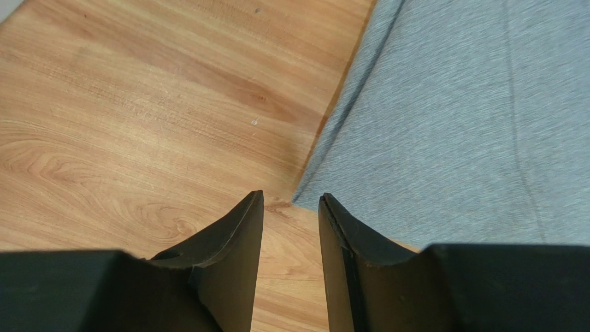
lens-to-napkin @ (x=457, y=124) distance ... 205 mm
camera depth of the point at (x=306, y=197) ... 206 mm
farther item, the point at (x=456, y=235) vs the point at (x=470, y=36) ... the point at (x=456, y=235)
distance from camera to the point at (x=428, y=101) ... 197 mm
the point at (x=90, y=112) distance from lens ... 175 mm
3D distance between the point at (x=470, y=36) and the napkin @ (x=457, y=124) ... 57 mm
estimated depth of the point at (x=468, y=153) ... 211 mm
